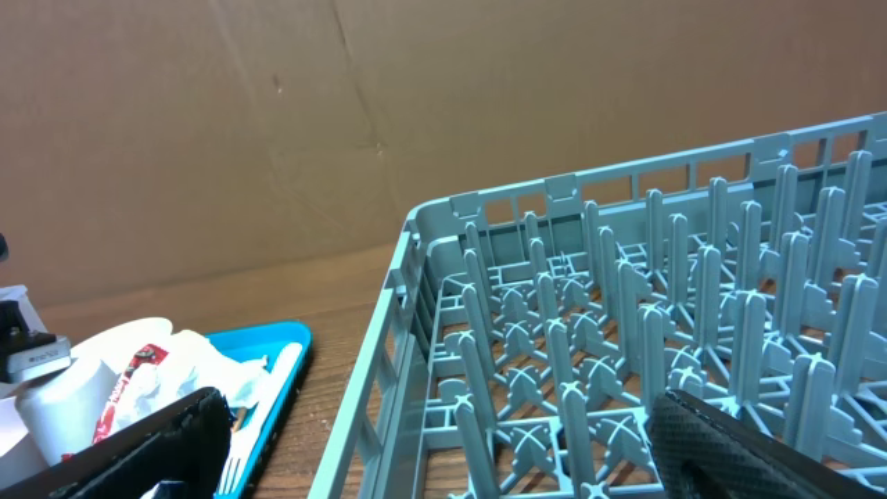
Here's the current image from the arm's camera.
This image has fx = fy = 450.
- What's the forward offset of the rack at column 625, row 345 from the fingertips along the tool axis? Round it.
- Something like 19cm.
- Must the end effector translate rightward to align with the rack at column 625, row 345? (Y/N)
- Y.
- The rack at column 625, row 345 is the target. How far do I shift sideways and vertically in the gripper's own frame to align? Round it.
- The gripper should go 13cm to the right and 13cm down.
